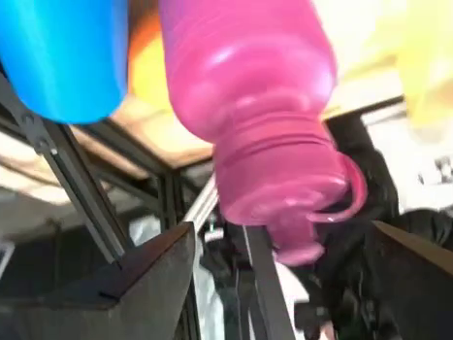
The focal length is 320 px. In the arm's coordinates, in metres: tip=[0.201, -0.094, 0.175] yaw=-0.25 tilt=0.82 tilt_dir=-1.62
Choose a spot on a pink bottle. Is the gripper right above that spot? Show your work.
Pink bottle: at (251, 107)
Where the gripper would land: (283, 232)
Gap right in the image ≈ -0.002 m
Gap up in the image ≈ 0.014 m
Image right, in the arm's axes = (cos(yaw), sin(yaw)) = (cos(-0.25), sin(-0.25)) = (0.969, -0.247)
Image up, in the arm's axes = (-sin(yaw), cos(yaw)) = (0.247, 0.969)
Move = gap right × image right + gap up × image up = -0.002 × (0.969, -0.247) + 0.014 × (0.247, 0.969) = (0.002, 0.014) m
New position = tip + move = (0.201, -0.094) + (0.002, 0.014) = (0.203, -0.080) m
Distance to move = √(0.002² + 0.014²) = 0.014 m
Lined up (within 0.02 m)? 0.014 < 0.02, so yes
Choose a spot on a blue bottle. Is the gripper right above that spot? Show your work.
Blue bottle: at (62, 49)
Where the gripper would land: (283, 232)
Gap right in the image ≈ -0.088 m
Gap up in the image ≈ -0.014 m (measured parallel to the ground, though from here the point appears above the landing spot)
Image right, in the arm's axes = (cos(yaw), sin(yaw)) = (cos(-0.25), sin(-0.25)) = (0.969, -0.247)
Image up, in the arm's axes = (-sin(yaw), cos(yaw)) = (0.247, 0.969)
Move = gap right × image right + gap up × image up = -0.088 × (0.969, -0.247) + (-0.014) × (0.247, 0.969) = (-0.089, 0.008) m
New position = tip + move = (0.201, -0.094) + (-0.089, 0.008) = (0.112, -0.086) m
Distance to move = √((-0.089)² + 0.008²) = 0.089 m
Lined up (within 0.02 m)? 0.089 ≥ 0.02, so no
